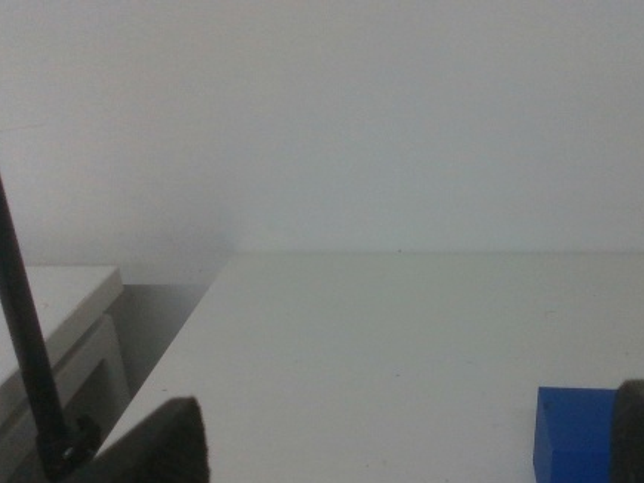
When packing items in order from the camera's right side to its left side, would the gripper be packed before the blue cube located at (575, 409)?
No.
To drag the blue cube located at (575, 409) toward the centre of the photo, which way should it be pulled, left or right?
Left.
